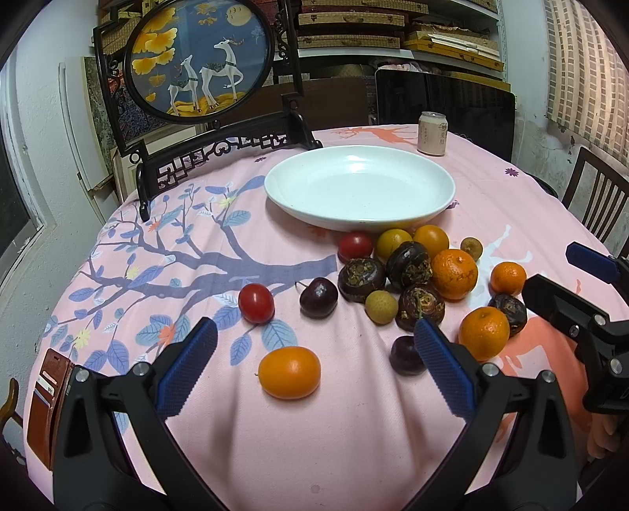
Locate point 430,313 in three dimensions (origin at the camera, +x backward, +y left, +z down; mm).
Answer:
(-160, -86, 47)

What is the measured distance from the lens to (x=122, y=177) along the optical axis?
3.298 ft

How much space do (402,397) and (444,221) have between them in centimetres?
22.0

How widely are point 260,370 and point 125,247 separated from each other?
0.323 meters

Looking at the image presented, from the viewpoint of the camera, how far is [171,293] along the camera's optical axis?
220 millimetres

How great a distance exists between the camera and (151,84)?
0.284 metres

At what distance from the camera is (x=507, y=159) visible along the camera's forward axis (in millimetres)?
1120

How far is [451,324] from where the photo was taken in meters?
0.168

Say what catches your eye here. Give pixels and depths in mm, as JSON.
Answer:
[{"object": "red cherry tomatoes", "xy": [256, 303], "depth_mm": 179}]

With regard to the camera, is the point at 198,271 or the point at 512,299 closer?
the point at 512,299

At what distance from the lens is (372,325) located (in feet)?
0.580

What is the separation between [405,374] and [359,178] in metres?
0.291

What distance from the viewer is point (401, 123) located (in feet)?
3.401

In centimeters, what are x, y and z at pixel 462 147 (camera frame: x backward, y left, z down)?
(-47.7, -36.5, -25.3)

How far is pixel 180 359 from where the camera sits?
0.240 ft

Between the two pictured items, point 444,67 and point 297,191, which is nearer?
point 297,191

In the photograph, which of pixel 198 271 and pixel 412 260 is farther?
pixel 198 271

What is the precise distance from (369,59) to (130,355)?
1475 mm
